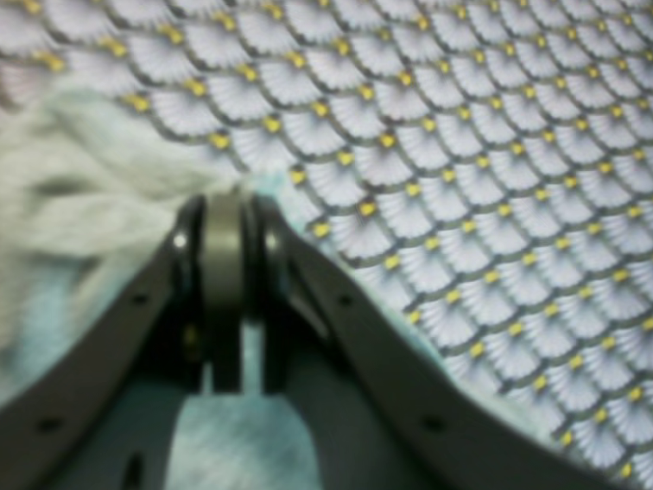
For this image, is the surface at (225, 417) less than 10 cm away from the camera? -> nope
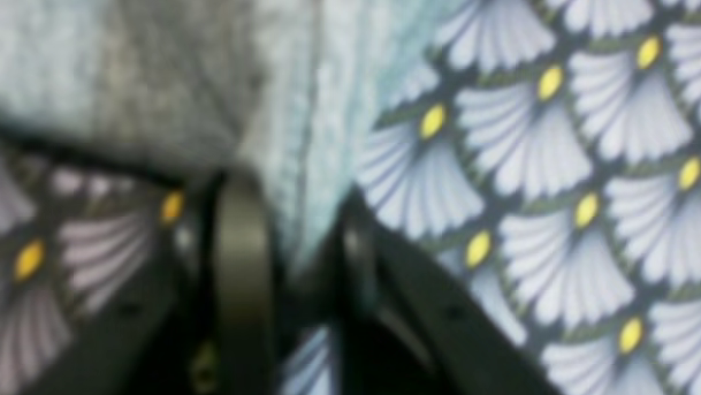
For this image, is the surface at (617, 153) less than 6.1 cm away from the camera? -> nope
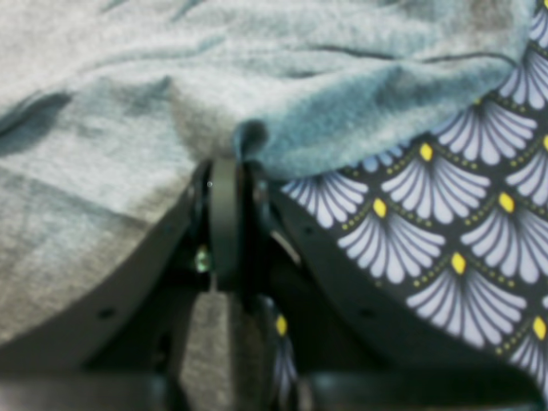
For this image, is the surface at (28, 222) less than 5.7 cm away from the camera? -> nope
